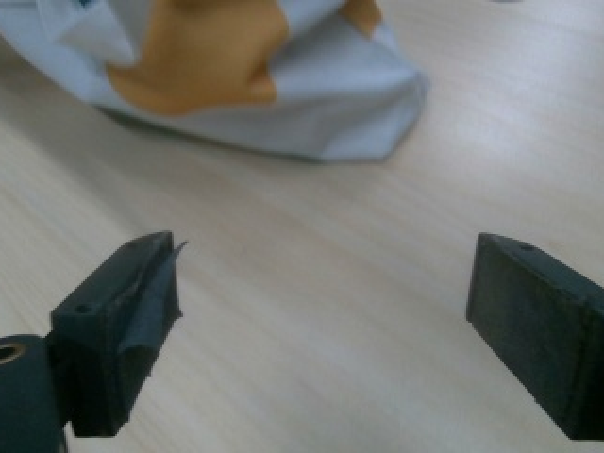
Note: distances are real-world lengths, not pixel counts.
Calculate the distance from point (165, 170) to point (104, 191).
I get 3.5 centimeters.

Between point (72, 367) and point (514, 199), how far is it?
About 21.8 centimeters, straight-line.

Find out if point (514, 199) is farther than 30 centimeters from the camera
no

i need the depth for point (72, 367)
6.4 centimeters, roughly.

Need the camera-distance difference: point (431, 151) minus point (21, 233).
3.3 centimeters behind.

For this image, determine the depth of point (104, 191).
Roughly 22.6 centimeters from the viewpoint.

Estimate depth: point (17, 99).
28.0 centimeters.

